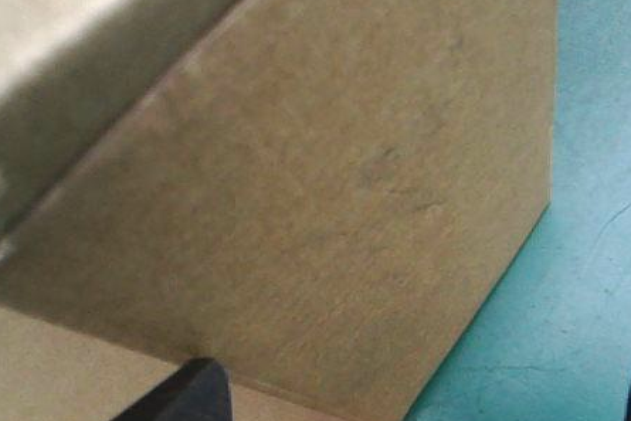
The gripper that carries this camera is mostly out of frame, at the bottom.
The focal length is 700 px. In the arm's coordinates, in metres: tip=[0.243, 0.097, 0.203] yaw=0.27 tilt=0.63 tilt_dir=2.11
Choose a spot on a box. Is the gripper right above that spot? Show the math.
Box: pixel (295, 196)
Where the gripper would land: (486, 402)
Error right in the image ≈ -0.017 m
Error up in the image ≈ 0.033 m
Image right, in the arm's axes = (cos(yaw), sin(yaw)) = (cos(0.27), sin(0.27)) = (0.964, 0.267)
Image up, in the arm's axes = (-sin(yaw), cos(yaw)) = (-0.267, 0.964)
Move = error right × image right + error up × image up = -0.017 × (0.964, 0.267) + 0.033 × (-0.267, 0.964) = (-0.025, 0.027) m
New position = tip + move = (0.243, 0.097) + (-0.025, 0.027) = (0.218, 0.124) m
Length of the move = √((-0.025)² + 0.027²) = 0.037 m
Lined up (within 0.02 m)? 0.037 ≥ 0.02, so no
